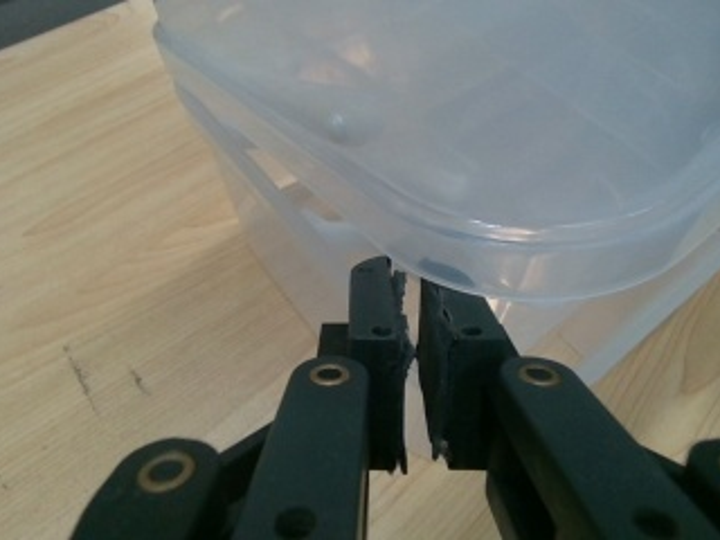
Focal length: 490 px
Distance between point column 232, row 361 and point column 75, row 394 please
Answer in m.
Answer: That's roughly 0.072 meters.
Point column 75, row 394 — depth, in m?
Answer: Around 0.220 meters.
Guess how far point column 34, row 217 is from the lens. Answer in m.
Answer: I'd say 0.274 meters.
